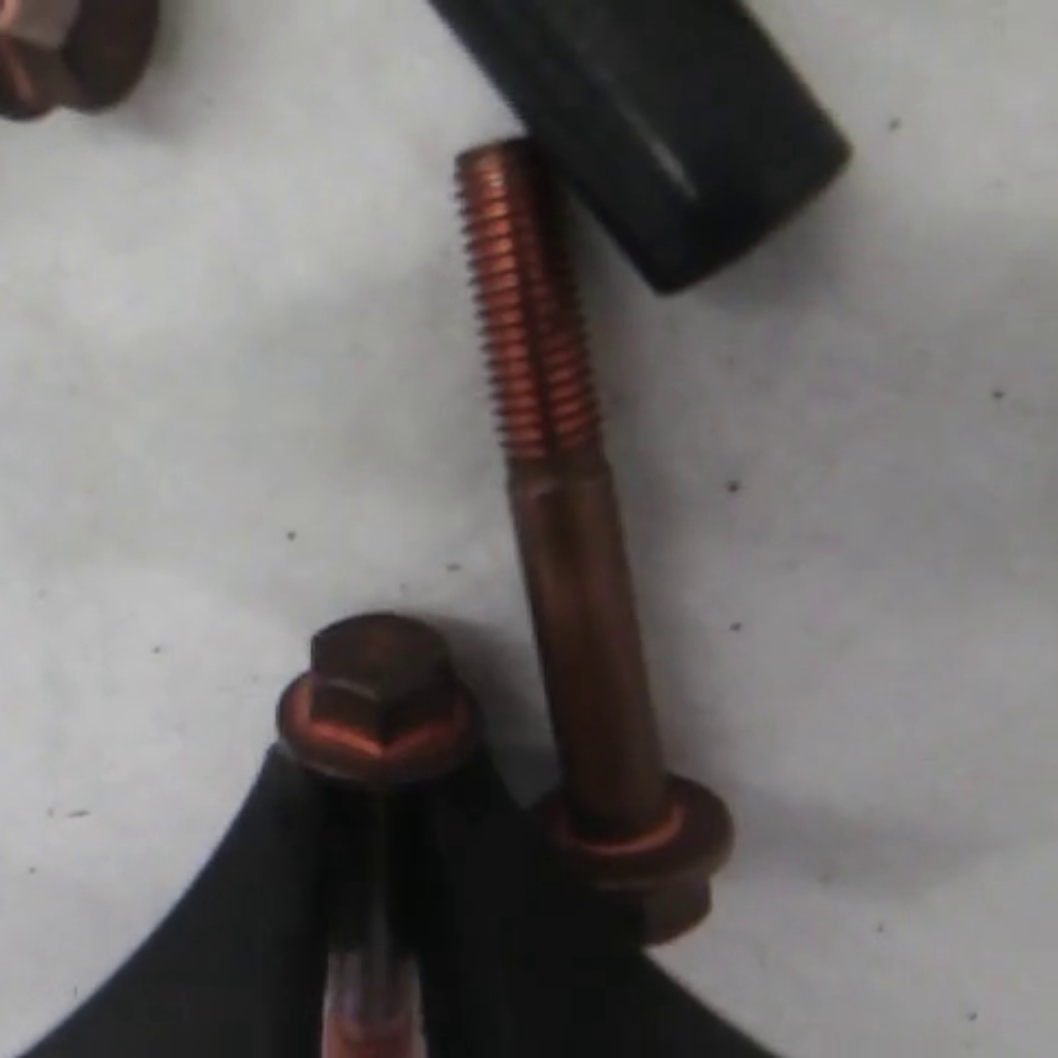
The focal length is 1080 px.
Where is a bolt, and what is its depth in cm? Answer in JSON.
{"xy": [646, 832], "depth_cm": 9.9}
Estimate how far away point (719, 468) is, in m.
0.104
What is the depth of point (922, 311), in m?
0.097
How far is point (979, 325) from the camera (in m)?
0.096
